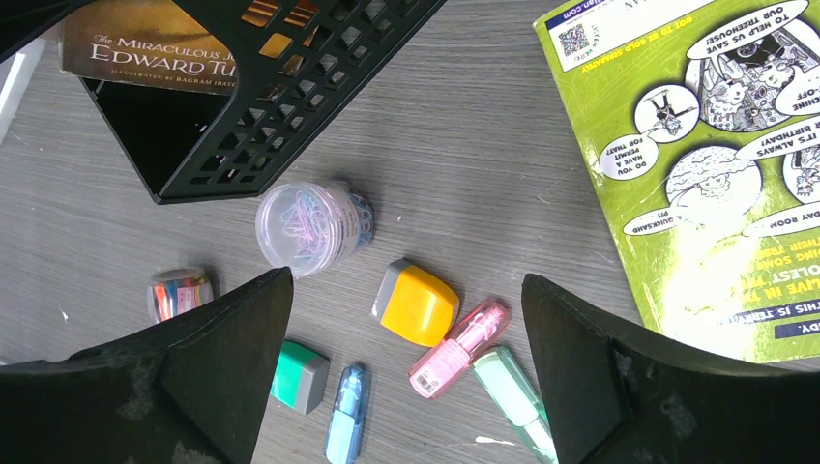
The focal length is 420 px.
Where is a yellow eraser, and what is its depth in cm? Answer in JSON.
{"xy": [417, 302], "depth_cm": 26.8}
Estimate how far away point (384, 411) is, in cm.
31.7
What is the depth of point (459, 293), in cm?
28.0
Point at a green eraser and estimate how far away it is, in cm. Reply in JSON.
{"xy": [300, 377], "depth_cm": 31.7}
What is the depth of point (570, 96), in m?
0.21
